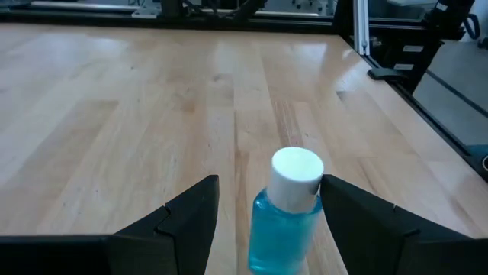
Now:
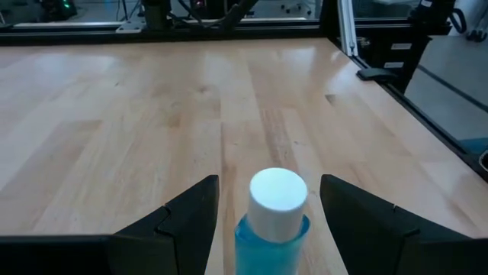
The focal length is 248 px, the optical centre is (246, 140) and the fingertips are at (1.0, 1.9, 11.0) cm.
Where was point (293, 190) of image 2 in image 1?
[311, 165]
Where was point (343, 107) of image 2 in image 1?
[353, 104]
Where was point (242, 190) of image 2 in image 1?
[254, 174]
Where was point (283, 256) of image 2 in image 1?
[297, 227]
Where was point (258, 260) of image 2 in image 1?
[273, 230]
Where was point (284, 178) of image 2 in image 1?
[304, 156]
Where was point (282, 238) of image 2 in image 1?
[298, 209]
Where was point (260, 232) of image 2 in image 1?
[277, 202]
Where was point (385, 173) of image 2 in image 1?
[391, 169]
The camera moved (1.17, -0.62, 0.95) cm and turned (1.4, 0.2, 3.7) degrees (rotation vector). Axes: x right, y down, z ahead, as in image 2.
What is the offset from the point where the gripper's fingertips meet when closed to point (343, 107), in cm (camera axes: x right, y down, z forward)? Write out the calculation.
Same point in image 1: (353, 104)
Lens distortion: small
With the camera's turn undone = (353, 104) rotated by (-1.4, -0.2, -3.7) degrees = (349, 103)
Parallax in x = 349 - 343 = 6 px, too small to triangulate
Depth by eye: about 30.8 cm
Right of the camera: about 12.2 cm
Down from the camera: about -4.1 cm
From the fingertips = (right, down, depth) - fingertips = (12.2, -4.1, 30.8) - (1.0, 1.9, 11.0) = (11.2, -6.0, 19.8) cm
Between the fingers? no
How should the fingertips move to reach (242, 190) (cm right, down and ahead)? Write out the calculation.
Same point in image 1: (254, 174)
Lens distortion: small
With the camera's turn undone = (254, 174) rotated by (-1.4, -0.2, -3.7) degrees = (256, 180)
Parallax in x = 256 - 242 = 14 px
Pixels from centre = 256 - 246 = 10 px
Depth = (focal length * move right - pixels from centre * move ahead) / parallax = (248 * 1.17 - 10 * 0.95) / 14 = (290.16 - 9.5) / 14 = 280.66 / 14 = 20.0 cm
Right of the camera = (x - centre x) * depth / focal length = (242 - 246) * 20.0 / 248 = -0.3 cm
Down from the camera = (y - centre y) * depth / focal length = (190 - 140) * 20.0 / 248 = 4.0 cm
From the fingertips = (right, down, depth) - fingertips = (-0.3, 4.0, 20.0) - (1.0, 1.9, 11.0) = (-1.3, 2.1, 9.0) cm
Between the fingers? no
